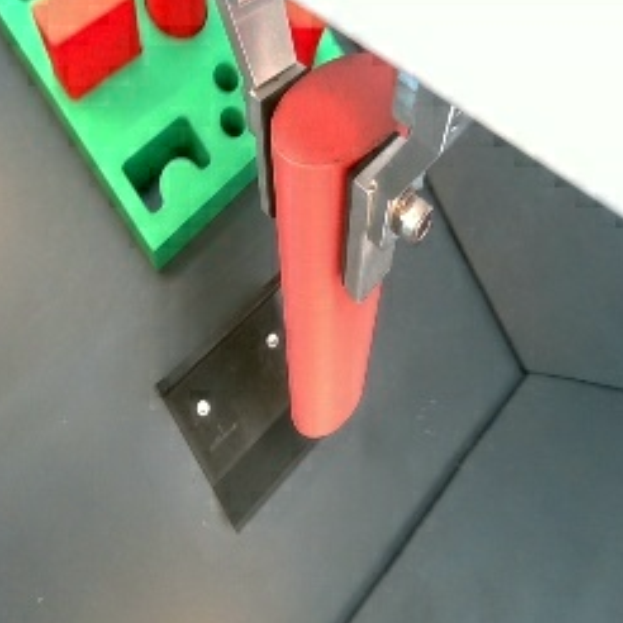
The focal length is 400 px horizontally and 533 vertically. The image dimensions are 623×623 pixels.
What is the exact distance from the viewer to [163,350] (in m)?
0.34

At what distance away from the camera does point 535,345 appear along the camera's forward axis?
1.448 ft

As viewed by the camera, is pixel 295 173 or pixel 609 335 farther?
pixel 609 335

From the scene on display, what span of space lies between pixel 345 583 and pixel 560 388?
0.920 ft

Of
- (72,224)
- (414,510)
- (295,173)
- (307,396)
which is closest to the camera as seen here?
(295,173)

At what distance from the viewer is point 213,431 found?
339mm

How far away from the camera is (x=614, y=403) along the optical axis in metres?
0.41

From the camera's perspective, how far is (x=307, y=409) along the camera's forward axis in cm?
20.9

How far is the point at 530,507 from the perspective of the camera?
0.38 meters

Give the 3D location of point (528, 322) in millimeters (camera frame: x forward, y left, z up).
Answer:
(439, -239, -9)

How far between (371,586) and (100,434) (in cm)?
26.3

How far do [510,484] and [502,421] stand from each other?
5.5 centimetres

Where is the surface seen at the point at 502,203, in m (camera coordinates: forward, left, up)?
(0.421, -0.203, 0.086)

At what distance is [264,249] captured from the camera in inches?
15.05

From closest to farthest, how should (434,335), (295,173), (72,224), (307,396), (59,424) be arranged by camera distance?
(295,173)
(307,396)
(59,424)
(72,224)
(434,335)

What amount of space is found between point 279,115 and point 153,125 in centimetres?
23.5

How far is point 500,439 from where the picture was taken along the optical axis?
0.42 m

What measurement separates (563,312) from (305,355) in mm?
363

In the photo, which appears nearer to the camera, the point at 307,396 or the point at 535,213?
the point at 307,396

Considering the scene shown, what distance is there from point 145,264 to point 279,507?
0.20m

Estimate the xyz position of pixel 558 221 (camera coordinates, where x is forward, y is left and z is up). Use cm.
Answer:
(40.4, -25.2, 6.9)

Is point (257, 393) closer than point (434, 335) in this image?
Yes

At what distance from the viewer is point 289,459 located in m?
0.33
